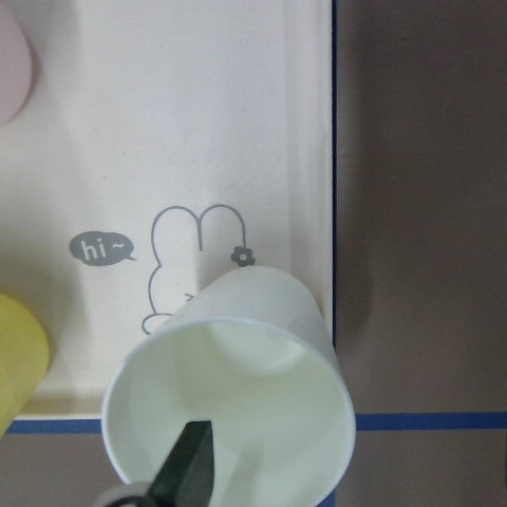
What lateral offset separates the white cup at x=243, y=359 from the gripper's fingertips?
left: 5.3 centimeters
